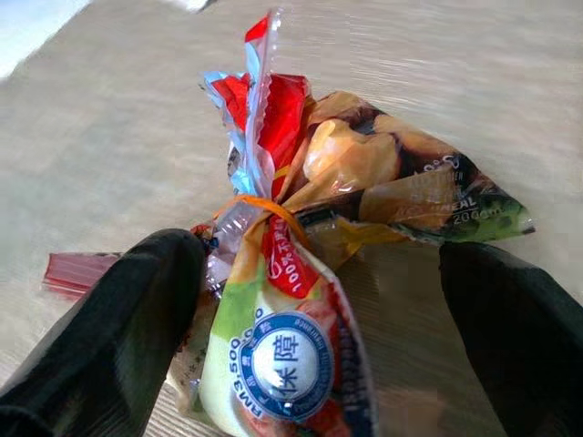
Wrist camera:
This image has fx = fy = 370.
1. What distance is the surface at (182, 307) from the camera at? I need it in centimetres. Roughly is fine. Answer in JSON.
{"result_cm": 9}
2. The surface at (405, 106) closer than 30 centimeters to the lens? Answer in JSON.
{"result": true}
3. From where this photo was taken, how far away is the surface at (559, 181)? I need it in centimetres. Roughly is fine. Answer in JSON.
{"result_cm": 13}
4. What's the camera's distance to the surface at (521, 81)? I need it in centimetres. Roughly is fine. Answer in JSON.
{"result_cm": 16}
